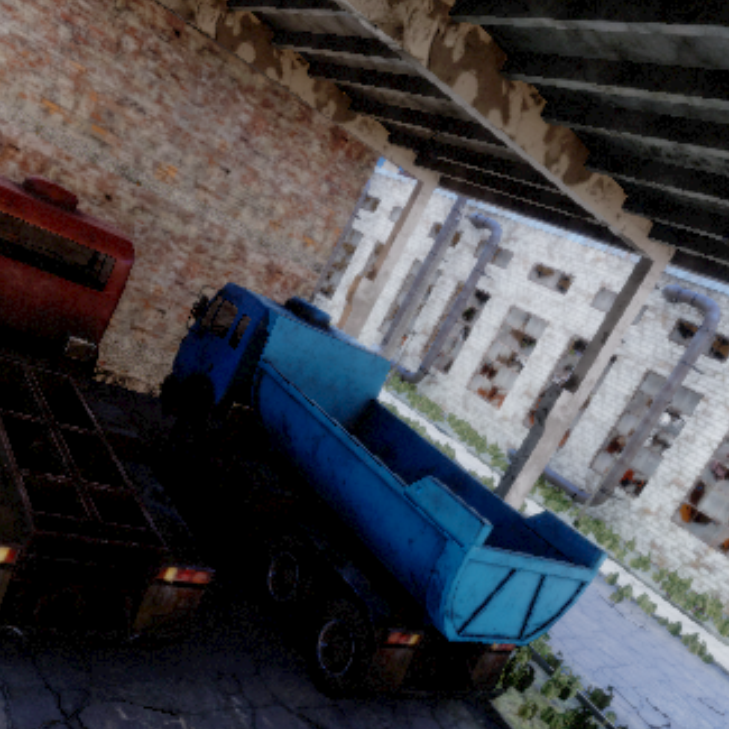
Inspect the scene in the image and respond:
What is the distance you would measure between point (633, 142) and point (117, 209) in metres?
10.3

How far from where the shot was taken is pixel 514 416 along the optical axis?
36788mm

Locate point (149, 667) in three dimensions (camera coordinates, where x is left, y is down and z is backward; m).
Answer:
(2.50, 3.53, -7.98)

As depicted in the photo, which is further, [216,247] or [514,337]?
[514,337]

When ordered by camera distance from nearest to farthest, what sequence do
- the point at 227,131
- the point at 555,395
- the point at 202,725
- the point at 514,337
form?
the point at 202,725
the point at 555,395
the point at 227,131
the point at 514,337

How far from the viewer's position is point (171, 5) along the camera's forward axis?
45.6 feet

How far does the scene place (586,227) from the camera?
49.1 feet

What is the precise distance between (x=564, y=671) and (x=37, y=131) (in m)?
14.7

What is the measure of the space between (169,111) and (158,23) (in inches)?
62.0

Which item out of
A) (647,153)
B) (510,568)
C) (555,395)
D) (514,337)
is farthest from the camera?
(514,337)

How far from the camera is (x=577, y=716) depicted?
11615 mm

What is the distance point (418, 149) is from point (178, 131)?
5.22 metres

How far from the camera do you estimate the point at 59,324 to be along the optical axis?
464 inches

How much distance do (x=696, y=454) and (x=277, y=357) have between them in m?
23.2

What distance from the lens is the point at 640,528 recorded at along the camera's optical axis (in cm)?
3026

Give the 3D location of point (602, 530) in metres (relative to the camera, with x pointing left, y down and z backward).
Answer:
(-9.59, 6.82, -28.71)

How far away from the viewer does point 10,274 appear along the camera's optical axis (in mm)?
11106

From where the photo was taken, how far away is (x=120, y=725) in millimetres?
6814

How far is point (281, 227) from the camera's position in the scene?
17.6m

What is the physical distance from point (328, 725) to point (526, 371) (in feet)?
99.0

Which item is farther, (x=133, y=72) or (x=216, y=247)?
(x=216, y=247)

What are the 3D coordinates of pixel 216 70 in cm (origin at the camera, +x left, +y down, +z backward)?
(310, -602, -1550)

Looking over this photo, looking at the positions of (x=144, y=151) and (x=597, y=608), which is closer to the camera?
(x=144, y=151)
